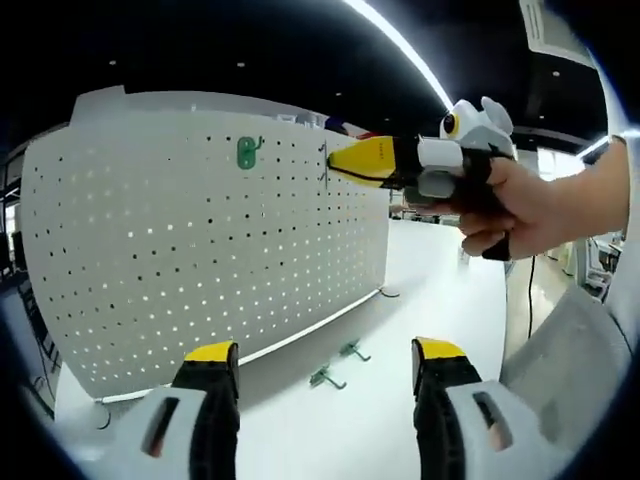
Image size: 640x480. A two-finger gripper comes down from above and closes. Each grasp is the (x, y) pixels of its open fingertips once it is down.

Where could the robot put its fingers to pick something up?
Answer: [[309, 370], [334, 377]]

